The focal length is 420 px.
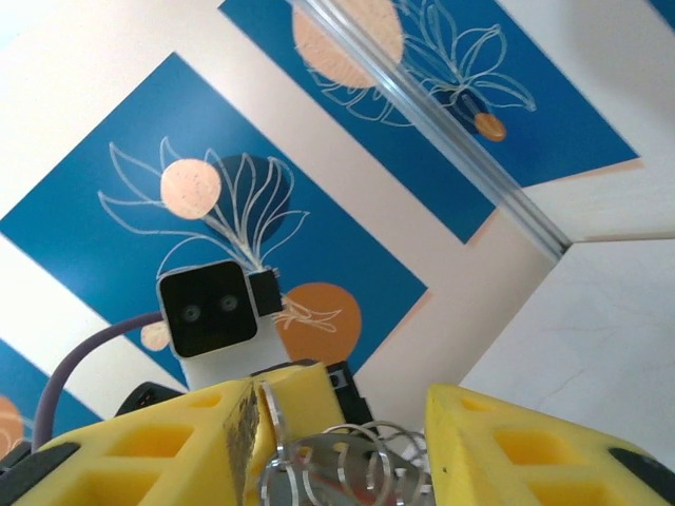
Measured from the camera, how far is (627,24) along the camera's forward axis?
404mm

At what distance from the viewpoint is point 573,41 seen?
18.05 inches

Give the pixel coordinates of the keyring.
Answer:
(338, 464)

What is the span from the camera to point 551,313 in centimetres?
65.0

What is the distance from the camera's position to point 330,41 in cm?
74.6

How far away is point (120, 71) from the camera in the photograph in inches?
27.31

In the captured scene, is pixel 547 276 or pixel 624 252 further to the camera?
pixel 547 276

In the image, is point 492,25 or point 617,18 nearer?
point 617,18

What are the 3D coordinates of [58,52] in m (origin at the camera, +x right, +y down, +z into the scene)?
(-0.458, -0.333, 0.679)

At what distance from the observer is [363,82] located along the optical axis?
0.75 m

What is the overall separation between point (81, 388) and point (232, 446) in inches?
29.34

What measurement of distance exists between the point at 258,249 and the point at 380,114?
330 millimetres

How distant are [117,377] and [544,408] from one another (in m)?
0.65

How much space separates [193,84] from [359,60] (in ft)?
0.97

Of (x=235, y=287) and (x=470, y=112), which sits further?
(x=470, y=112)

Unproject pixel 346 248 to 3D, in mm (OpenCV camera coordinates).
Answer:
(20, -8, 746)

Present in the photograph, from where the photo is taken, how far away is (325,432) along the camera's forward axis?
0.12 meters

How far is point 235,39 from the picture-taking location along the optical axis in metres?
0.72
